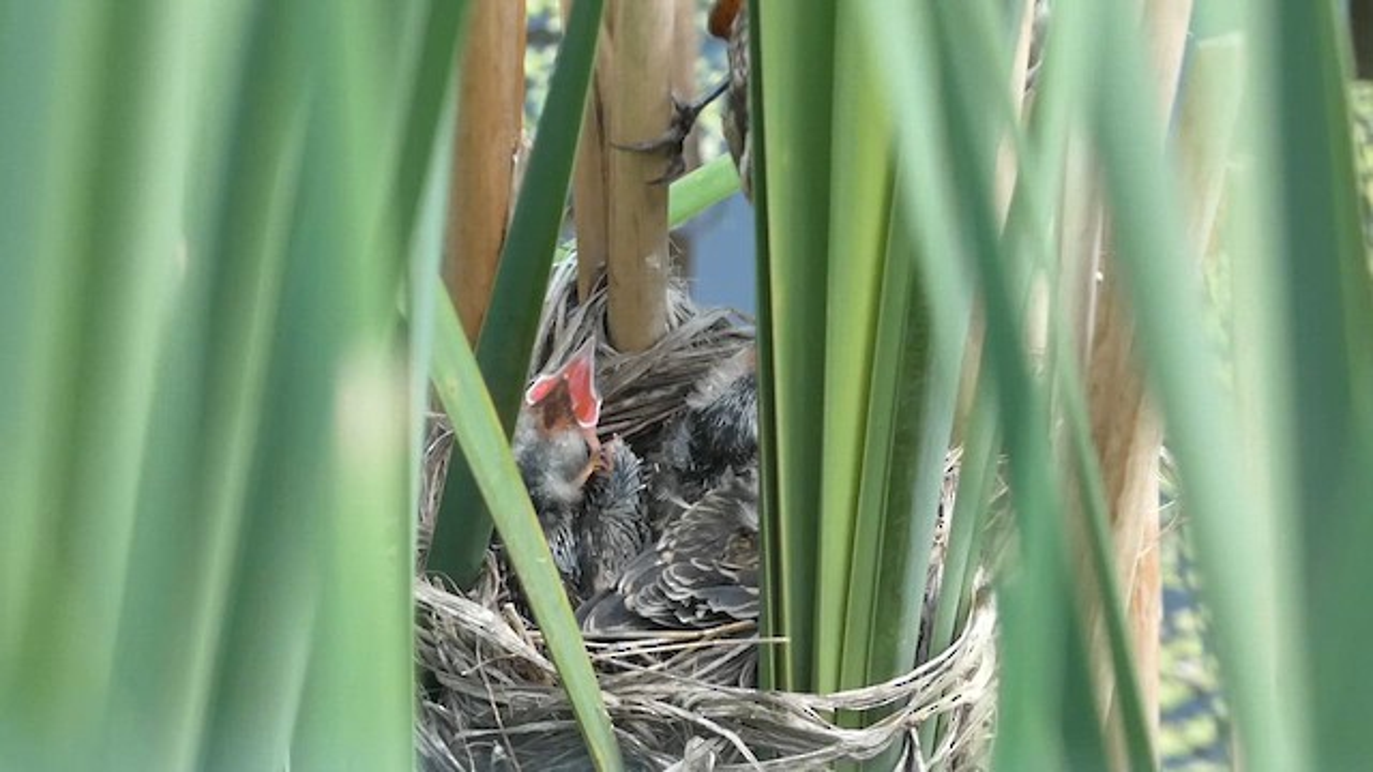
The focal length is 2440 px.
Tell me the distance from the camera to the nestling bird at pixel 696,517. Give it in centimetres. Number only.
44.9

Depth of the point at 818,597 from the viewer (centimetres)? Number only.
34.4

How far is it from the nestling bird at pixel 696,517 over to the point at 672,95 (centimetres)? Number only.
7.8

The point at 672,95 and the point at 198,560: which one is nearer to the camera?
point at 198,560

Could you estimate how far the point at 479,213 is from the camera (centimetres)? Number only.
42.6

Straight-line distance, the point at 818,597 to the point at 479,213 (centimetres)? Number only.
11.5

